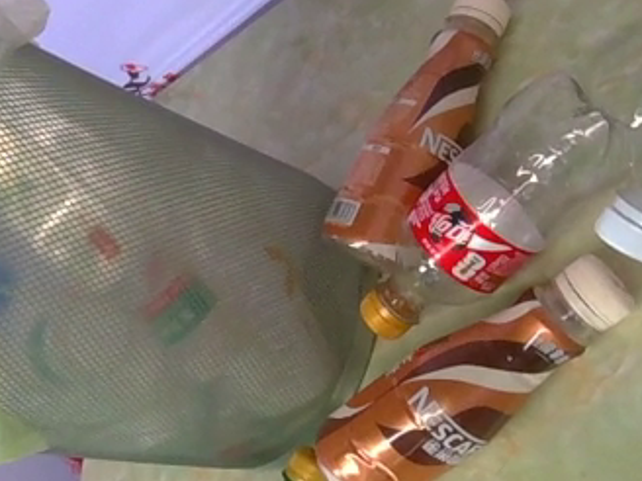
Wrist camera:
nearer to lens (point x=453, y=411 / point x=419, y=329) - point x=453, y=411
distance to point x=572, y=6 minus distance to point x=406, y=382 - 2.7 in
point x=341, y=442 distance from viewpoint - 15.0 in
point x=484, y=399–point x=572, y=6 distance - 8.8 in
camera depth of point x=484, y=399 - 13.9 in
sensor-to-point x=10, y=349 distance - 13.4 in
